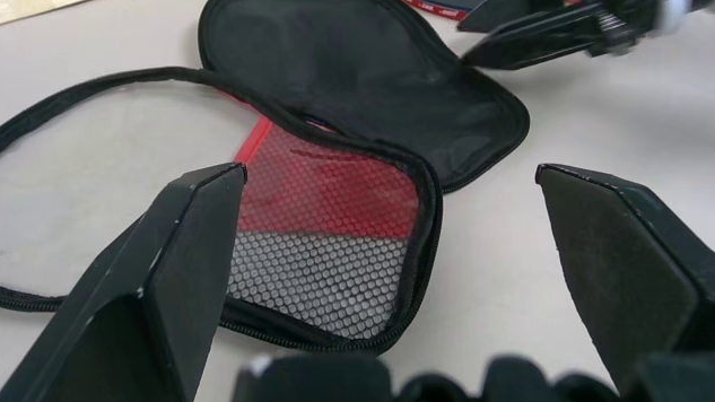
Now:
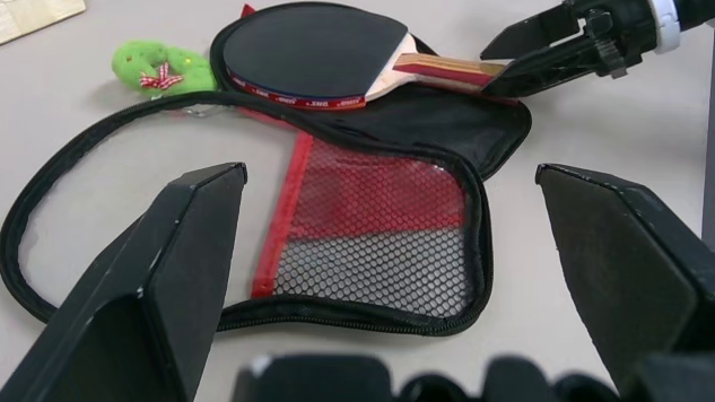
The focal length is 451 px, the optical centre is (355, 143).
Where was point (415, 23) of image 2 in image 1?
hidden
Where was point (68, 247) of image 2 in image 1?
[163, 150]
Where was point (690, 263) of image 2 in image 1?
on the gripper
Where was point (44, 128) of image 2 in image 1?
[158, 54]
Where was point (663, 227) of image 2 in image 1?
on the gripper
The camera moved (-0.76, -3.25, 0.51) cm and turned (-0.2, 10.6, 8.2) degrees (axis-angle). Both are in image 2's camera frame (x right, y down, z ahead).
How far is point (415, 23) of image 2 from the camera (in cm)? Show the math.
Same point in image 1: hidden, so can't triangulate
Depth ≈ 42.3 cm
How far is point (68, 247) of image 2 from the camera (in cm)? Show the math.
Same point in image 1: (163, 150)
Lens distortion: small
Without the rotation = (163, 150) rotated by (0.2, -10.6, -8.2) degrees = (58, 186)
Shift in y = 186 − 247 = -61 px
Pixels from centre = 186 − 143 = 43 px
Depth = (focal length × move down − pixels from centre × move ahead) ÷ shift = (451 × (-3.25) − 43 × 0.51) ÷ (-61) = (-1465.75 − 21.93) ÷ (-61) = -1487.68 ÷ (-61) = 24.4 cm
